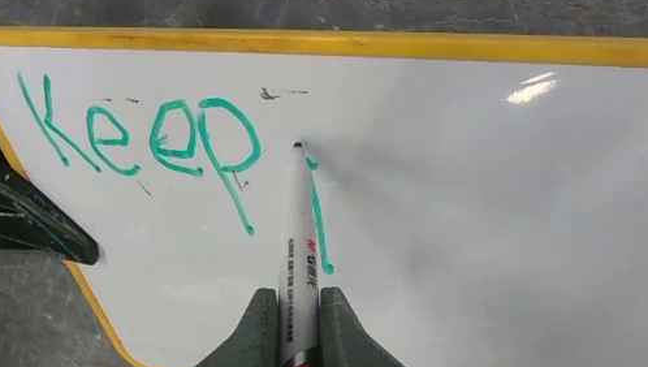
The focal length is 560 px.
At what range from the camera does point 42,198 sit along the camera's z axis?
0.24 m

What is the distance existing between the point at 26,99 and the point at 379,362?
0.594 feet

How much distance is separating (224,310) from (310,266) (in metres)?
0.13

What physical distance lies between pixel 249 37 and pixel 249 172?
50 mm

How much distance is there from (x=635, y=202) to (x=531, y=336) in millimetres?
67

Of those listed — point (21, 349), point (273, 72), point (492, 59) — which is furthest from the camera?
point (21, 349)

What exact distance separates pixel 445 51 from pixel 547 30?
19.1 cm

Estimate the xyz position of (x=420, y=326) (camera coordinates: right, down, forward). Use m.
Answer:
(0.038, 0.056, 0.218)

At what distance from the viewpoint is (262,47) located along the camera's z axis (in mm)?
167

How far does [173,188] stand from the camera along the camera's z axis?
8.48 inches

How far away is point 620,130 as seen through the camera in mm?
150

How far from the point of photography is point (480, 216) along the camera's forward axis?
179 mm

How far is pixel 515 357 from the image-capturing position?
212mm

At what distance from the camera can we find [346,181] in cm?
18.7

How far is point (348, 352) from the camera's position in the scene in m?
0.10

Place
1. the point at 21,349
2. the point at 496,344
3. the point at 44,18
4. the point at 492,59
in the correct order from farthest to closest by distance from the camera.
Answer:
the point at 44,18 > the point at 21,349 > the point at 496,344 > the point at 492,59

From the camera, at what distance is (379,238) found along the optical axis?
19.8 cm

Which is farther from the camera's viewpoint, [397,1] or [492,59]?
[397,1]

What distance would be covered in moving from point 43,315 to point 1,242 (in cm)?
14.6

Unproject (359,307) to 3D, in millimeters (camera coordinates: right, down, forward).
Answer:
(14, 50, 223)

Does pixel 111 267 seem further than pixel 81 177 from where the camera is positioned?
Yes

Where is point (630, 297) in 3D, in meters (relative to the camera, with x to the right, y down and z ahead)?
(0.098, 0.037, 0.180)

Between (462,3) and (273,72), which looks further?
(462,3)
